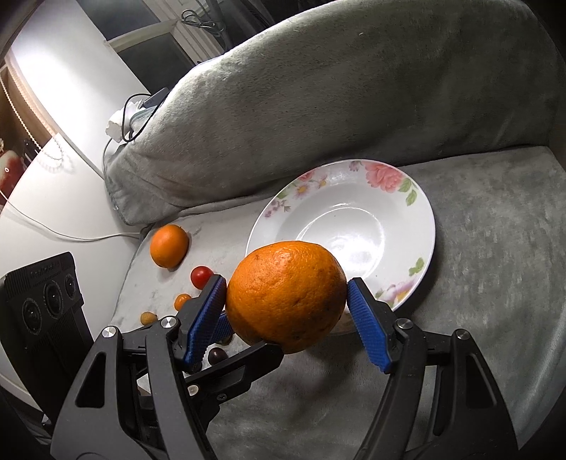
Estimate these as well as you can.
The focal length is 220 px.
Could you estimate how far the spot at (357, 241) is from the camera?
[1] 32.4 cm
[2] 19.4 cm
[2]
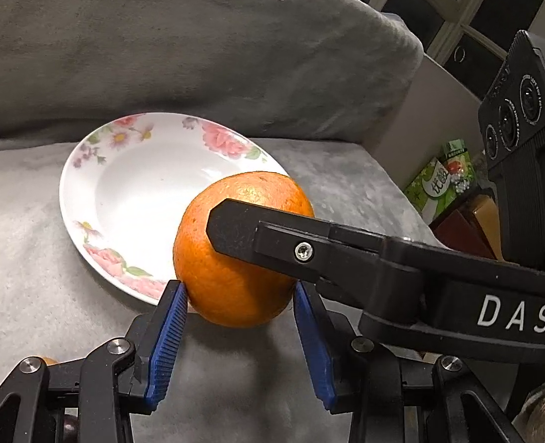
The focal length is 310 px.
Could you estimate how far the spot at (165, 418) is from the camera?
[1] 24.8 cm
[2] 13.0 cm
[2]
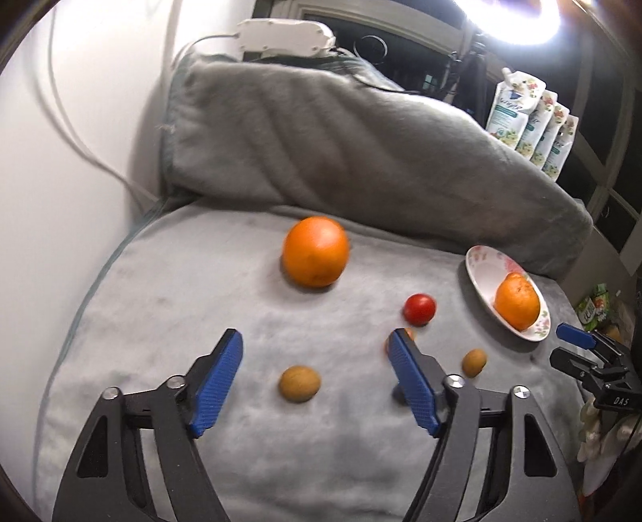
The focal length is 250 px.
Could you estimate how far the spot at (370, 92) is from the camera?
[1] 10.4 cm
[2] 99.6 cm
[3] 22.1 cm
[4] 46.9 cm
[3]
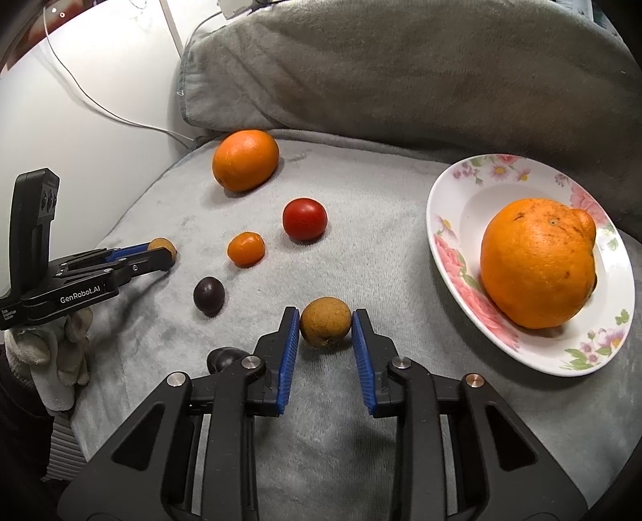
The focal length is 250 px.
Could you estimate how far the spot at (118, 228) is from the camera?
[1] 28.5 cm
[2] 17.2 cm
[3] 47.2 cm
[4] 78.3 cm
[1]
